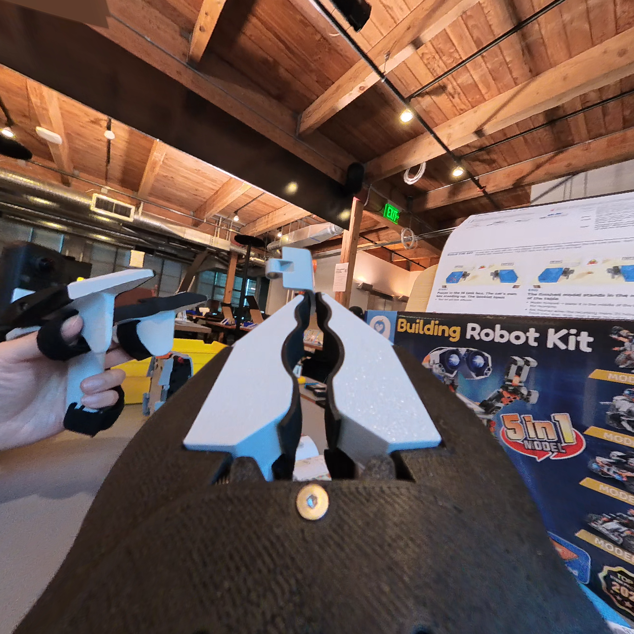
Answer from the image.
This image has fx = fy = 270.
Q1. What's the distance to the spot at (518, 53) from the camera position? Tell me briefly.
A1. 2.28 m from the camera.

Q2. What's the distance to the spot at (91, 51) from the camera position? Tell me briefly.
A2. 2.10 m from the camera.

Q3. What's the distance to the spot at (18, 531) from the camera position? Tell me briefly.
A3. 0.20 m from the camera.

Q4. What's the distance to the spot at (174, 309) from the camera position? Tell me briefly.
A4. 0.28 m from the camera.

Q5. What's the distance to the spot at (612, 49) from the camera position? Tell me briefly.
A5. 2.06 m from the camera.

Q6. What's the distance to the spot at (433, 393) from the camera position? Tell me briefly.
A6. 0.08 m from the camera.

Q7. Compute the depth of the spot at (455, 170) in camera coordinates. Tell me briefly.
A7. Approximately 3.58 m.

